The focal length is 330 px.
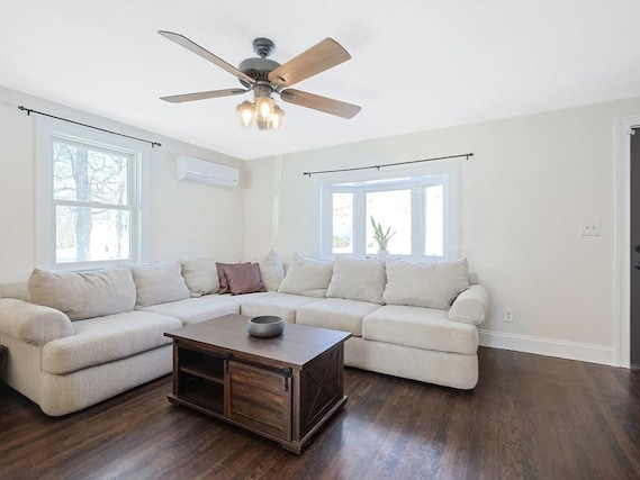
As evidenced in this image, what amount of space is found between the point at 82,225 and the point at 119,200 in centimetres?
42

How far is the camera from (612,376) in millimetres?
2490

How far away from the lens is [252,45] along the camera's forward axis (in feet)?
6.32

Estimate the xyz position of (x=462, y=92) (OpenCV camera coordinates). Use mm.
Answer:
(1125, -1160, 2554)

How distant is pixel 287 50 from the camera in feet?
6.45

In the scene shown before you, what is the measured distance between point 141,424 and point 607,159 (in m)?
3.96

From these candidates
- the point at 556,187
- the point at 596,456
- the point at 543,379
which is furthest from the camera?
the point at 556,187

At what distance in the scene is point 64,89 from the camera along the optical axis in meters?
2.52

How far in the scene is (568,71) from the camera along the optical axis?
2.22 metres

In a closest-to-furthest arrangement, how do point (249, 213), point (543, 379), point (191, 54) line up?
point (191, 54)
point (543, 379)
point (249, 213)

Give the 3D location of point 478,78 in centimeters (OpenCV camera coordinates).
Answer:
(114, -116, 232)

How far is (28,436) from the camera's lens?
5.84 feet

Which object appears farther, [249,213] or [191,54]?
[249,213]

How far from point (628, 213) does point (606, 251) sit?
13.5 inches

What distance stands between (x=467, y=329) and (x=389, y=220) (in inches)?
70.5

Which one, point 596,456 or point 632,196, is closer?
point 596,456

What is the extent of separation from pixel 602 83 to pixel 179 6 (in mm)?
2909

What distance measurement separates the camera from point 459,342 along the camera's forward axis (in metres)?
2.26

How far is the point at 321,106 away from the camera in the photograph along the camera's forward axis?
2.08 m

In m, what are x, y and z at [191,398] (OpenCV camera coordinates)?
(-0.82, 1.01, 2.09)

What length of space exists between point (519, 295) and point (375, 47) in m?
2.52

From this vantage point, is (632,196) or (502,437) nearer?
(502,437)

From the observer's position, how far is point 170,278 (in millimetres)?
3246
